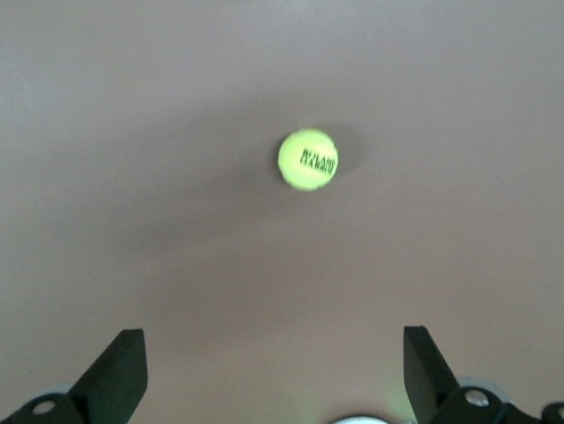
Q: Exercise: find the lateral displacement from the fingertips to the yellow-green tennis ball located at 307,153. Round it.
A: 2 cm to the right.
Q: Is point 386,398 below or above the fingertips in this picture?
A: Below.
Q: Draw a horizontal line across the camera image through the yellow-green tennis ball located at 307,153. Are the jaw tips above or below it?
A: Below.
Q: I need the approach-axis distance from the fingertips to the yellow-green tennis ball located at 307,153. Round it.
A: About 33 cm.
